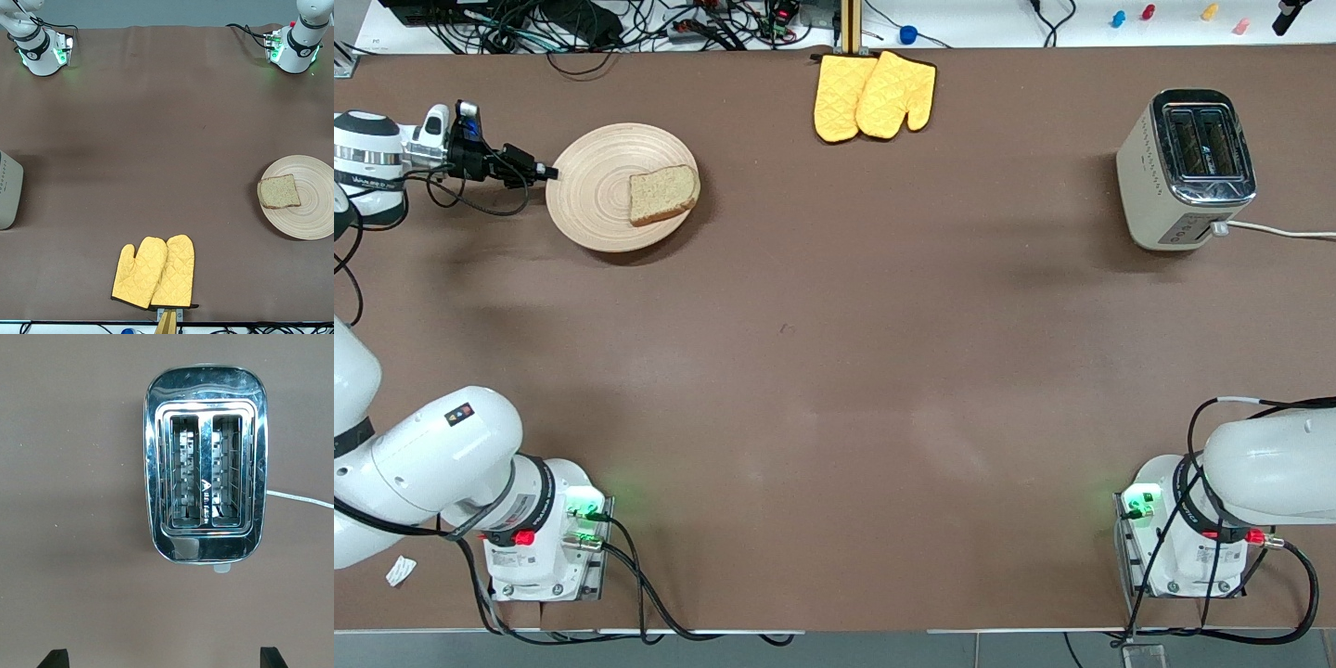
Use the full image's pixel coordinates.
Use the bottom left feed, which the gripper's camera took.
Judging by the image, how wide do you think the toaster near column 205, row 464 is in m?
0.15 meters

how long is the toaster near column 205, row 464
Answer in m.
0.24 meters

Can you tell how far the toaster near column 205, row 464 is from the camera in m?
0.40 meters

